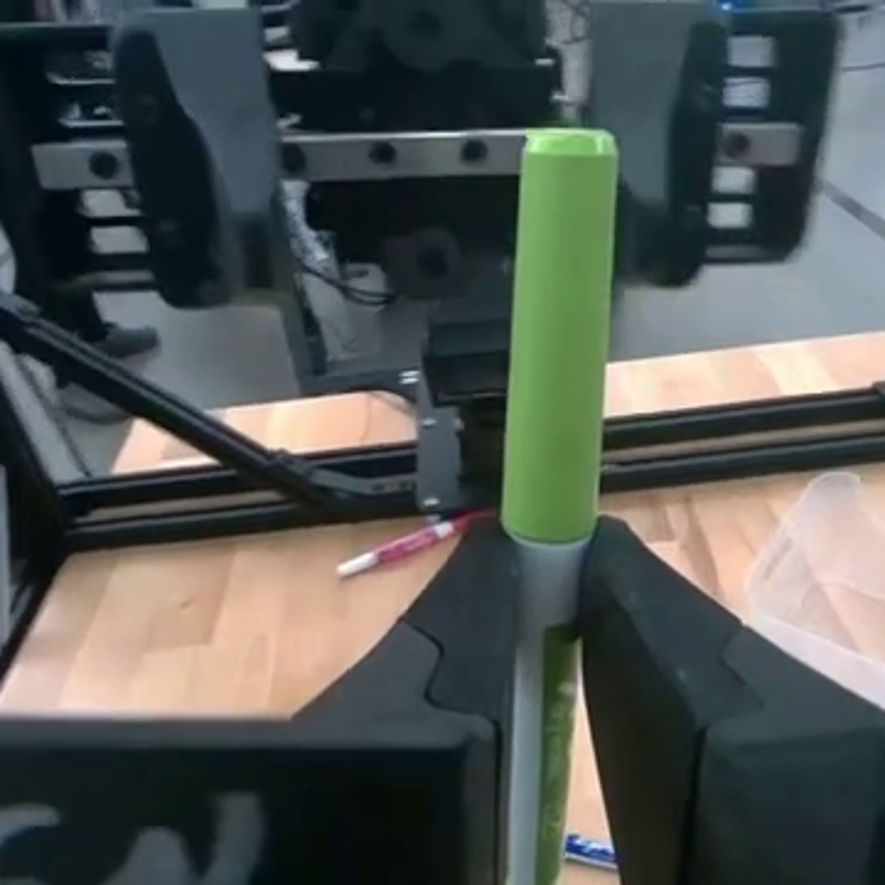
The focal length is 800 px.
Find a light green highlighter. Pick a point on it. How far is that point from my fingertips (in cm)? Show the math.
Where the fingertips would meet: at (542, 574), depth: about 10.9 cm
Light green highlighter: at (569, 161), depth: about 8.5 cm
Forward = object depth - fingertip depth = 8.5 - 10.9 = -2.4 cm
Right of the fingertips: about 0.1 cm
Down from the fingertips: about -4.8 cm
Distance = sqrt(forward^2 + right^2 + down^2) = sqrt((-2.4)^2 + 0.1^2 + (-4.8)^2) = 5.4 cm
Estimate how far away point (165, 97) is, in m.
0.164
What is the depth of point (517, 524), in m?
0.097
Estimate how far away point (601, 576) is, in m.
0.086
